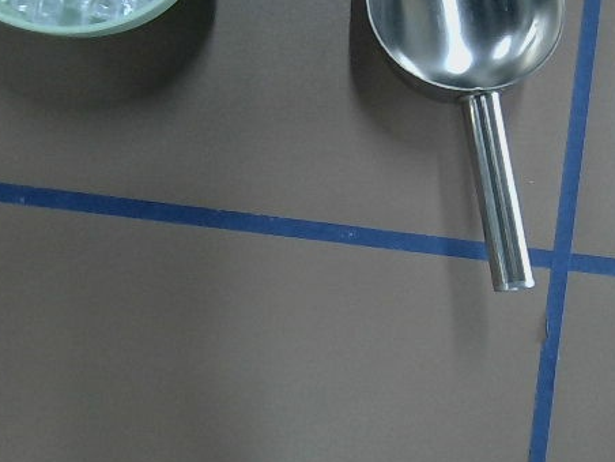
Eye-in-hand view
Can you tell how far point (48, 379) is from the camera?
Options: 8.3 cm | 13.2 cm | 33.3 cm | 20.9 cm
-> 33.3 cm
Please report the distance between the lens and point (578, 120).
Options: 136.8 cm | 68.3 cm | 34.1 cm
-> 34.1 cm
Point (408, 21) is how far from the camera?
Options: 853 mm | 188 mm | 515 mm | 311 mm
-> 311 mm
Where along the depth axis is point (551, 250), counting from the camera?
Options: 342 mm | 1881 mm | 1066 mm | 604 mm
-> 342 mm
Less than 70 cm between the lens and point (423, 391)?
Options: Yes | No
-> Yes
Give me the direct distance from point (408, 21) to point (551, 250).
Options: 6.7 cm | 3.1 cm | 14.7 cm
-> 14.7 cm
